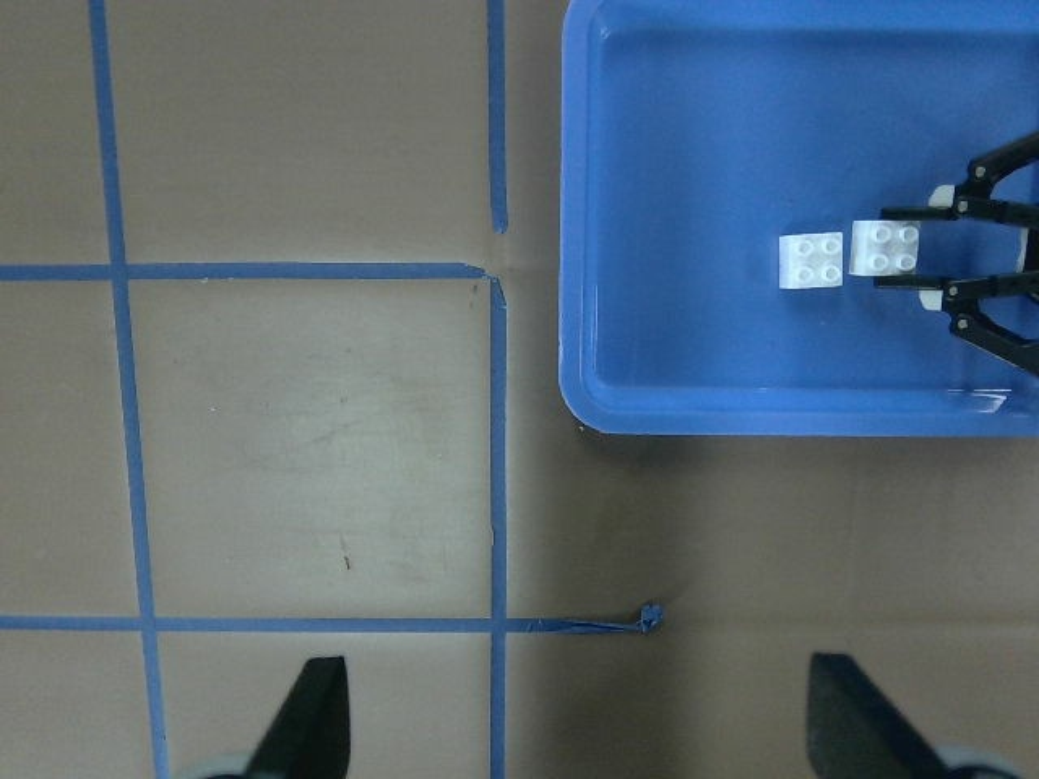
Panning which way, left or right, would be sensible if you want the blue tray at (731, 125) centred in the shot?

right

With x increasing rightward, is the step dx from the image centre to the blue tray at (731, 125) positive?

yes

